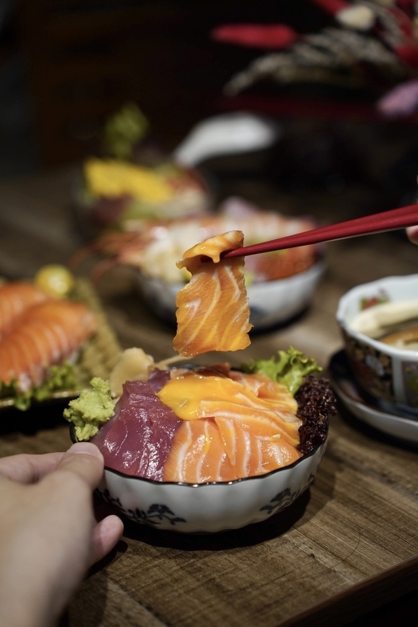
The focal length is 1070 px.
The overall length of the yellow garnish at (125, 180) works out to 82 millimeters.
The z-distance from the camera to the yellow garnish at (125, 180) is 965 millimeters.
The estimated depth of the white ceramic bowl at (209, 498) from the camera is 488 millimeters.
